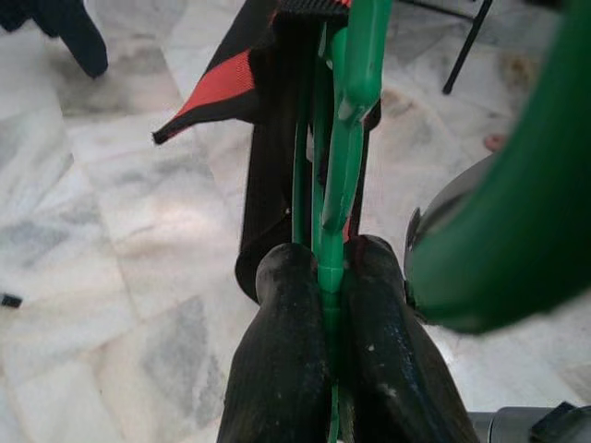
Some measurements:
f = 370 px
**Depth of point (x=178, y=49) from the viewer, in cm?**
Around 107.6 cm

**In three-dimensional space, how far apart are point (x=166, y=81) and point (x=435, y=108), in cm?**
Around 77.0 cm

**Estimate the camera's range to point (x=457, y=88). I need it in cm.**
Around 109.5 cm

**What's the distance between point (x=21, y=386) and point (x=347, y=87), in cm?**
Around 94.9 cm

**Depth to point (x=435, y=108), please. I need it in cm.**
Around 106.1 cm

